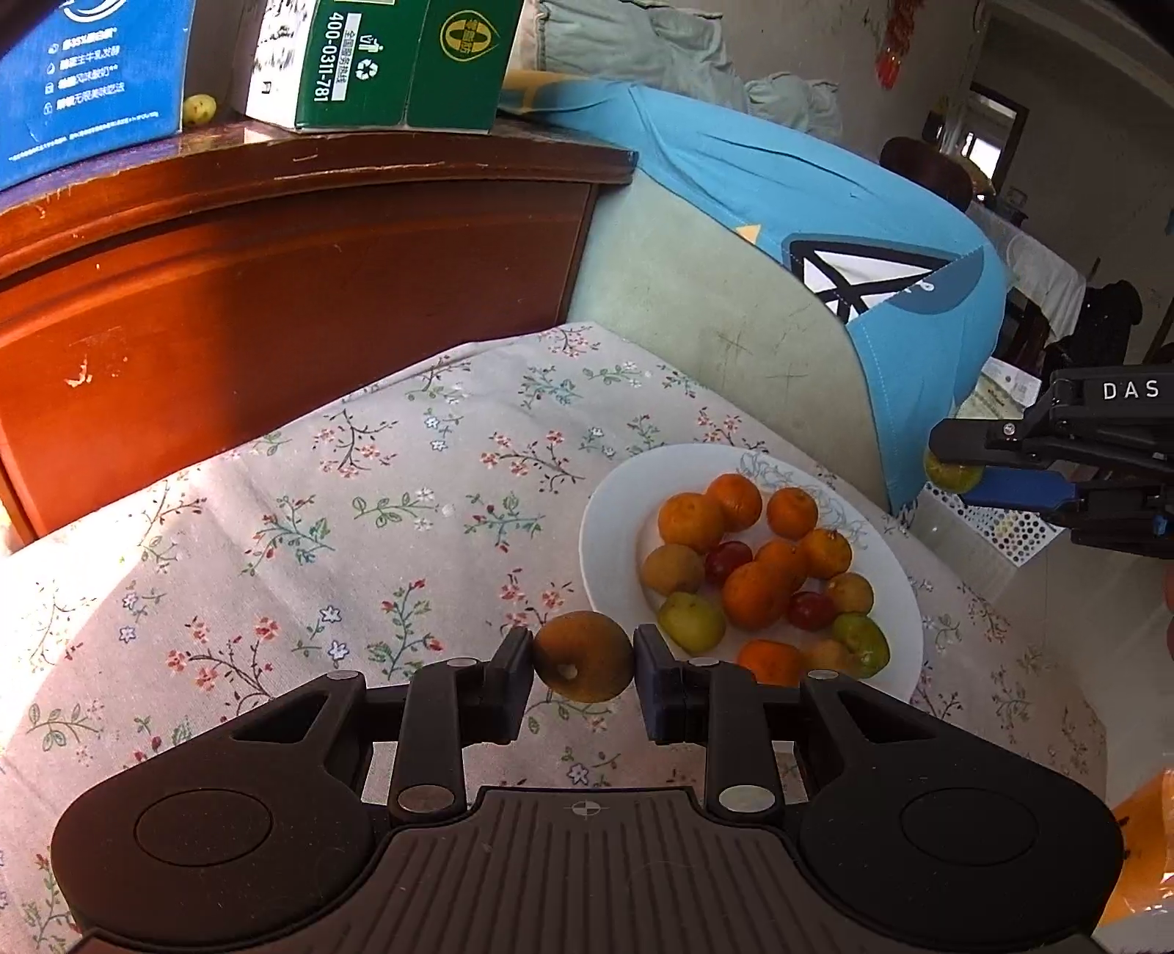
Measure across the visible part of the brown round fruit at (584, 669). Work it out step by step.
Physical size: about 2.4 cm
Endpoints: (579, 610), (588, 703)
Size in pixels = sqrt((588 - 579)^2 + (703 - 610)^2) = 93 px
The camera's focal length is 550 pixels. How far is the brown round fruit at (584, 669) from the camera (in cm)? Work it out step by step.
Distance = focal length * physical size / size in pixels = 550 * 2.4 / 93 = 14.2 cm
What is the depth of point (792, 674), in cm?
21.4
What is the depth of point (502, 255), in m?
0.36
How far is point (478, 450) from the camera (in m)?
0.32
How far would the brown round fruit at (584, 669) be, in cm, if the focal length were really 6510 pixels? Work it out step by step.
Distance = focal length * physical size / size in pixels = 6510 * 2.4 / 93 = 168.0 cm
